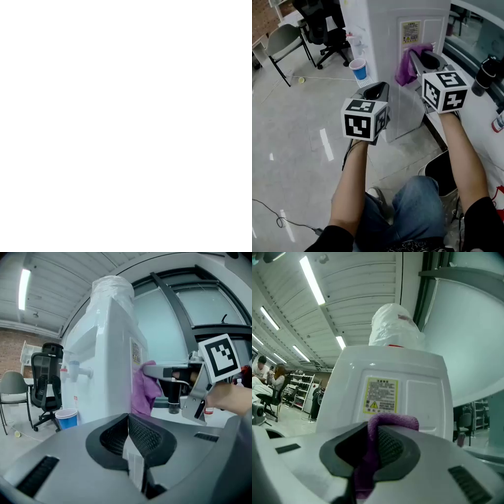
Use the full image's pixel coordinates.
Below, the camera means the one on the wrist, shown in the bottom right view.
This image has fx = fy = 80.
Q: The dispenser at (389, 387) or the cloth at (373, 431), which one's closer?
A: The cloth
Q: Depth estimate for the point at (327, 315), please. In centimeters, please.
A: 162.2 centimeters
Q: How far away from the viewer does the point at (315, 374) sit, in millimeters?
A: 4038 millimeters
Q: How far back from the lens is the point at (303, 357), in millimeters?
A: 2955 millimeters
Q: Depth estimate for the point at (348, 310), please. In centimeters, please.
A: 160.3 centimeters
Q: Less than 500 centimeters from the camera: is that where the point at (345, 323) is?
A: Yes
